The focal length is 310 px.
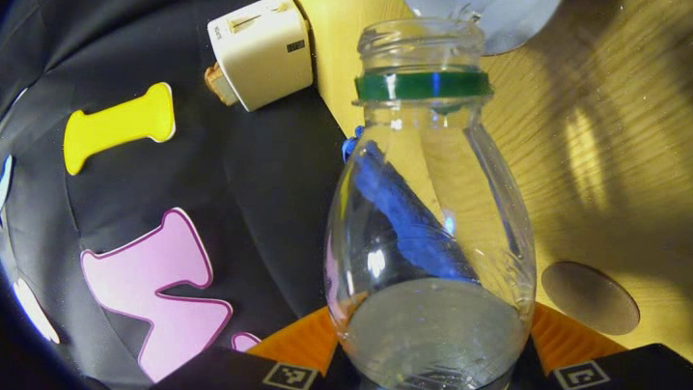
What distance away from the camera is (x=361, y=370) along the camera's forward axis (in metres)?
0.085

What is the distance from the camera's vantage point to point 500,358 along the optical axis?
0.230 feet

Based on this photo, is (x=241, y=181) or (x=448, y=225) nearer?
(x=448, y=225)

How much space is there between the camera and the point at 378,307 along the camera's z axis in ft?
0.257

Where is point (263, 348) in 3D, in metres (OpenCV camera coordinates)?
(-0.031, 0.058, 0.090)

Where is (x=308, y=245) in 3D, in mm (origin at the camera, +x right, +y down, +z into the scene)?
(-62, 91, 481)

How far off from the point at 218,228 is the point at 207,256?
0.185ft

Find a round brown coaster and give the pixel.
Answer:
(590,298)

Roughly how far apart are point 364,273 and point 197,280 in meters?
0.459

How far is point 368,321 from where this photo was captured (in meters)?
0.081

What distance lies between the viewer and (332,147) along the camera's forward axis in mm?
557

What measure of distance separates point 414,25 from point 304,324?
0.118 m

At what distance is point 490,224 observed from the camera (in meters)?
0.068

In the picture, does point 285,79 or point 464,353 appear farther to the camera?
point 285,79

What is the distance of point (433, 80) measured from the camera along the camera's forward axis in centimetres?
6.4

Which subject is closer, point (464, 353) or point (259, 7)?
point (464, 353)

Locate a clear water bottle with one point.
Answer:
[427,218]

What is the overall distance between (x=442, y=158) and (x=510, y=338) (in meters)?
0.062

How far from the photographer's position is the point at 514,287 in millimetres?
70
